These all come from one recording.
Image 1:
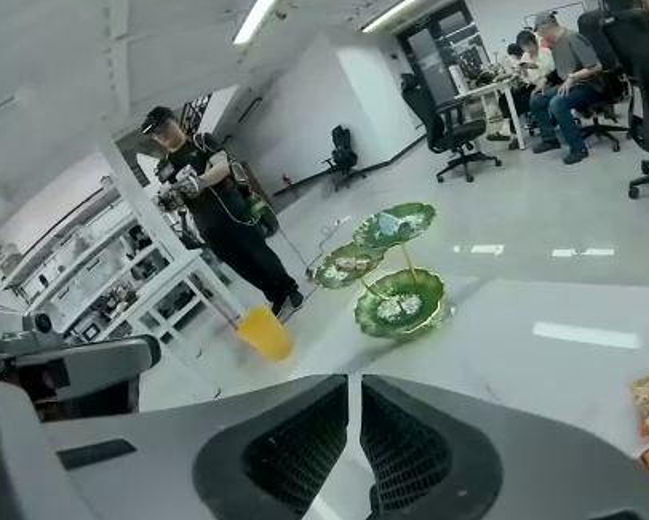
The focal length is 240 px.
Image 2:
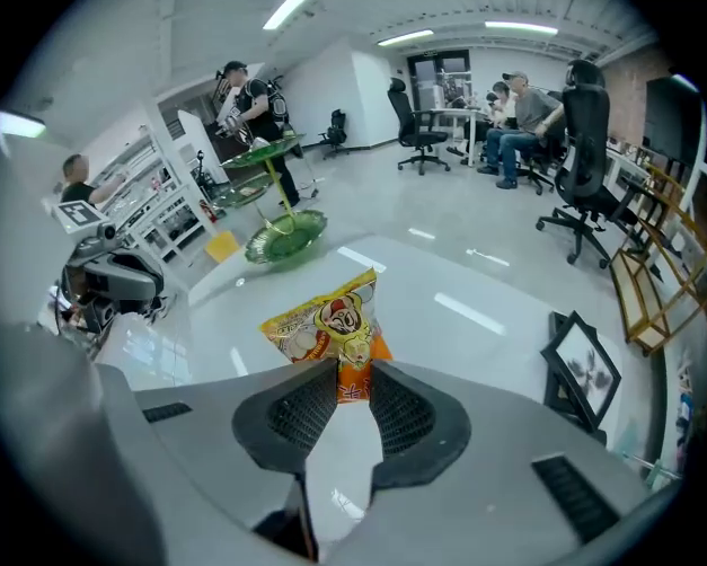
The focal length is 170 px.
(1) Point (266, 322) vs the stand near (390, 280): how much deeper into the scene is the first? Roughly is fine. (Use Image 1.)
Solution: Depth difference is 668 mm.
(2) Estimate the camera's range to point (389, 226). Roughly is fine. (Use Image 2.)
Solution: Roughly 1181 mm from the viewpoint.
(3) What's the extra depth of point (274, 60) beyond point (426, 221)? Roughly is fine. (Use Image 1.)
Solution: By about 3245 mm.
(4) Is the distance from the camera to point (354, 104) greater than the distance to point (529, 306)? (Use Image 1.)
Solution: yes
